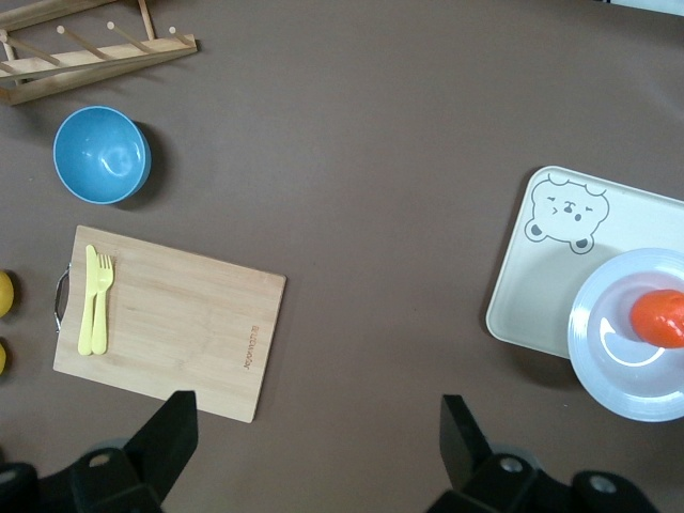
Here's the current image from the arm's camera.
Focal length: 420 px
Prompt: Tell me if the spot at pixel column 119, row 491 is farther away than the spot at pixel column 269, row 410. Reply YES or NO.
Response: NO

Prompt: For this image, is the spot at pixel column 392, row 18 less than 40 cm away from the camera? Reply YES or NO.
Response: NO

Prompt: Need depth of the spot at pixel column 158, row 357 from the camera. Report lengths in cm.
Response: 64.3 cm.

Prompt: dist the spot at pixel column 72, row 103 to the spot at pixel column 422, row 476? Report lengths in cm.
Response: 79.3 cm

